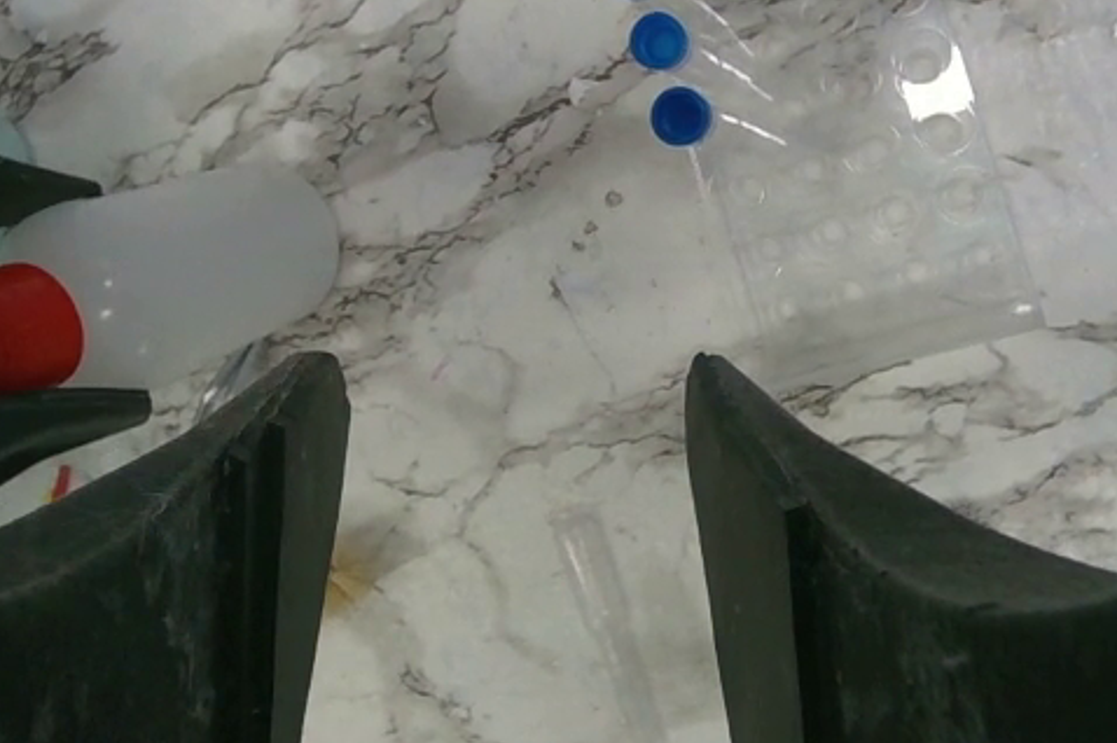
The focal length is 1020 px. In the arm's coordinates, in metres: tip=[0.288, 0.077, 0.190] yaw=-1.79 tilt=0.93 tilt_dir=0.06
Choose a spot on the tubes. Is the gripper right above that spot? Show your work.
Tubes: at (657, 43)
Where the gripper would land: (728, 308)
Offset right in the picture ~ 0.000 m
Offset up in the picture ~ 0.066 m
Picture right, in the arm's axes = (cos(yaw), sin(yaw)) = (cos(-1.79), sin(-1.79)) = (-0.217, -0.976)
Picture up, in the arm's axes = (-sin(yaw), cos(yaw)) = (0.976, -0.217)
Move = offset right * picture right + offset up * picture up = 0.000 * (-0.217, -0.976) + 0.066 * (0.976, -0.217) = (0.064, -0.014) m
Target = tip + move = (0.288, 0.077) + (0.064, -0.014) = (0.352, 0.063) m
Length of the move = sqrt(0.064**2 + (-0.014)**2) = 0.066 m
Lined up (within 0.02 m)? 0.066 >= 0.02, so no
